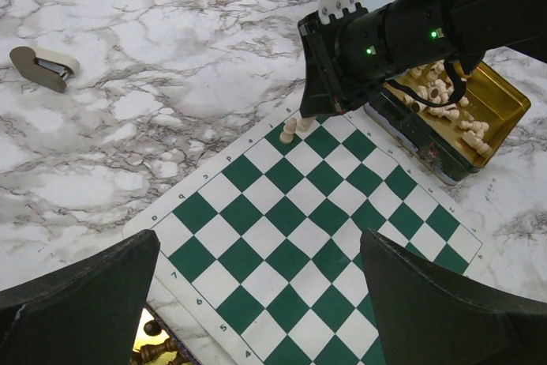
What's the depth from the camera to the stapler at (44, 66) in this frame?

Approximately 39.5 cm.

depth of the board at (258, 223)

Approximately 39.4 cm.

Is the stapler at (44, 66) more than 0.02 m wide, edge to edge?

Yes.

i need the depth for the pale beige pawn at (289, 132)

Approximately 42.3 cm.

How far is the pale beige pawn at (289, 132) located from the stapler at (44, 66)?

Approximately 29.7 cm.

